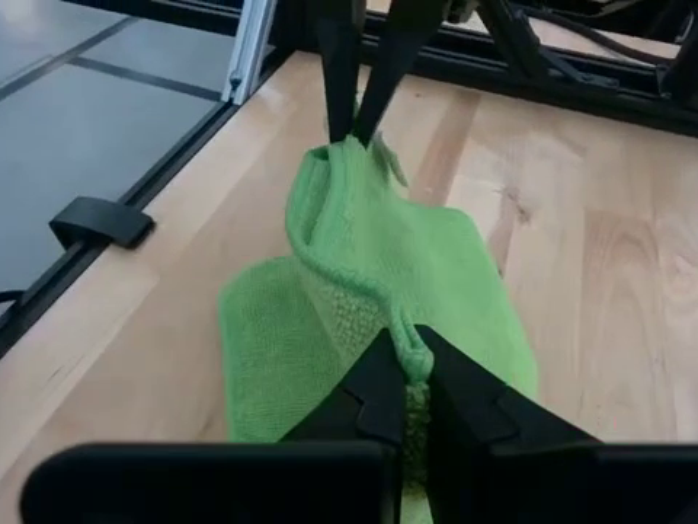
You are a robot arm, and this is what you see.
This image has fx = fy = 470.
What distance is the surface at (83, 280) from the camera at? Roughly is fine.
27 cm
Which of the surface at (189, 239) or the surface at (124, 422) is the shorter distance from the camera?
the surface at (124, 422)
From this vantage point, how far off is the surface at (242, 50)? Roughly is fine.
39 cm
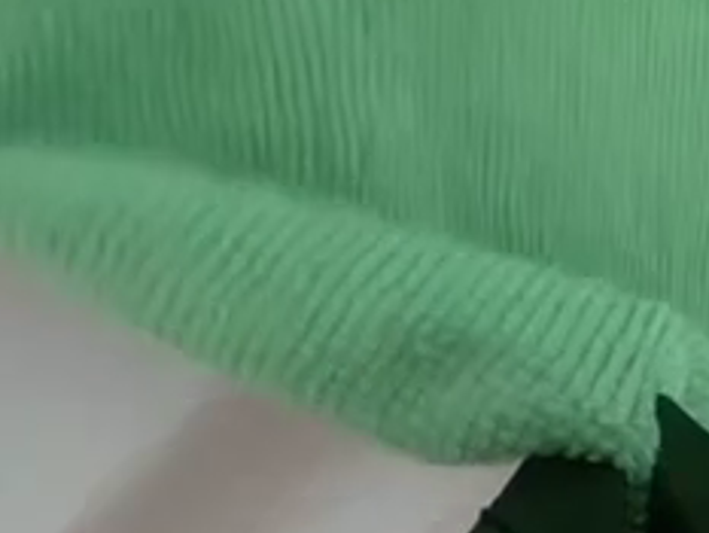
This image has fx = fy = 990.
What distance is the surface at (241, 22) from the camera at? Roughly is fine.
11 cm
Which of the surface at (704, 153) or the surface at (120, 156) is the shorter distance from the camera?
the surface at (120, 156)
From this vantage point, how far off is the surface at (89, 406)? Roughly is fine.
12 cm
